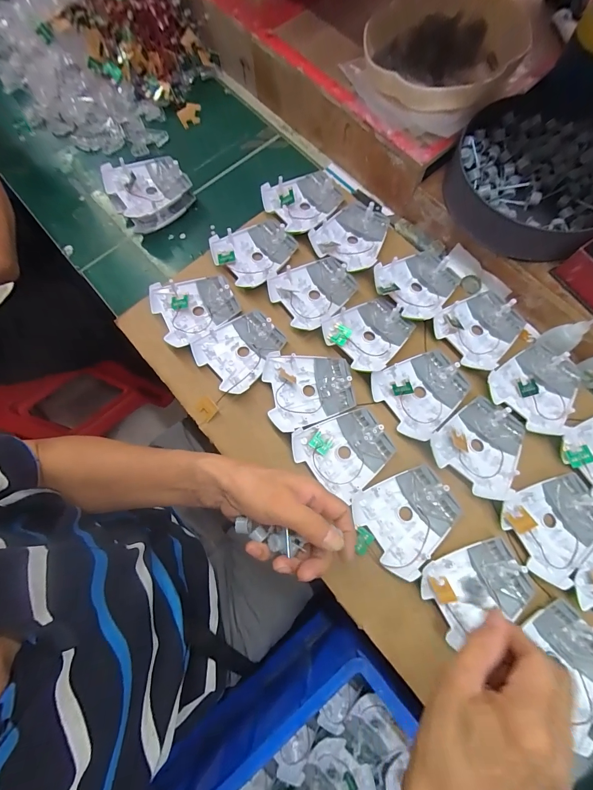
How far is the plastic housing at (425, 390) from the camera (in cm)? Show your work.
Edges: (397, 430), (464, 376)
True size: about 10.9 cm
Apparent size = sqrt((464 - 397)^2 + (430 - 376)^2) = 86 px
Focal length: about 340 px
Depth = focal length * true size / apparent size = 340 * 10.9 / 86 = 43.1 cm
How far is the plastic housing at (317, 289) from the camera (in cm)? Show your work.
Edges: (290, 325), (350, 274)
True size: about 10.9 cm
Apparent size = sqrt((350 - 290)^2 + (325 - 274)^2) = 79 px
Depth = focal length * true size / apparent size = 340 * 10.9 / 79 = 46.9 cm
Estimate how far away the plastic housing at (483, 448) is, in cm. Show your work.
Edges: (433, 434), (509, 493)
True size: about 11.4 cm
Apparent size = sqrt((509 - 433)^2 + (493 - 434)^2) = 96 px
Depth = focal length * true size / apparent size = 340 * 11.4 / 96 = 40.4 cm
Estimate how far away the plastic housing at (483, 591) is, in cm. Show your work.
Edges: (439, 610), (525, 567)
True size: about 10.3 cm
Apparent size = sqrt((525 - 439)^2 + (610 - 567)^2) = 96 px
Depth = focal length * true size / apparent size = 340 * 10.3 / 96 = 36.5 cm
